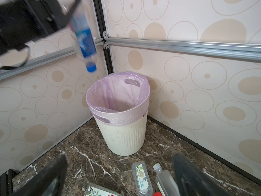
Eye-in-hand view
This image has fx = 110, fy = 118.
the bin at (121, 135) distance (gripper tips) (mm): 341
